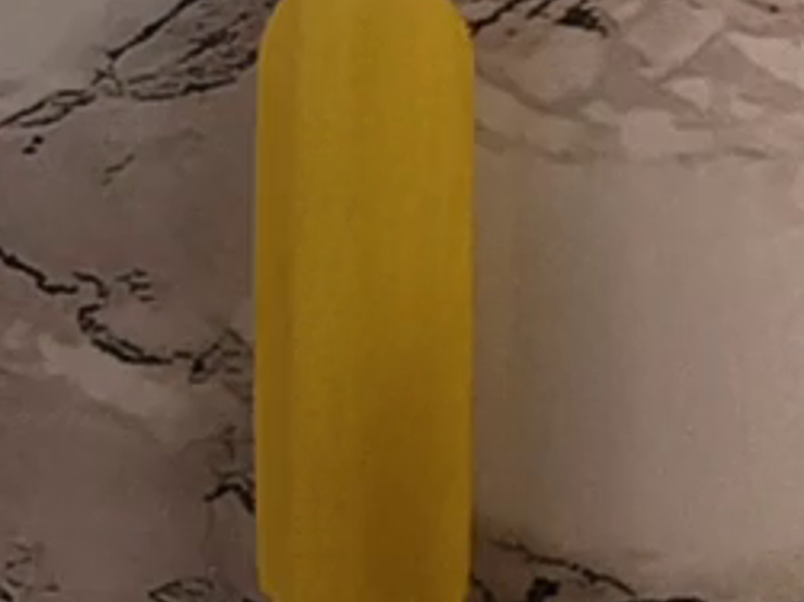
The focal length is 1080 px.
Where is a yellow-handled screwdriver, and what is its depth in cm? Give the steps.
Location: (366, 126)
Edge pixels: (257, 488), (469, 488)
Size in pixels = 469 - 257 = 212 px
Actual size ≈ 1.8 cm
Distance from the camera = focal length * actual size / size in pixels = 1080 * 1.8 / 212 = 9.2 cm
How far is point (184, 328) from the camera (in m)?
0.109
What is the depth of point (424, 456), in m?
0.086
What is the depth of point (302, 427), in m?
0.086
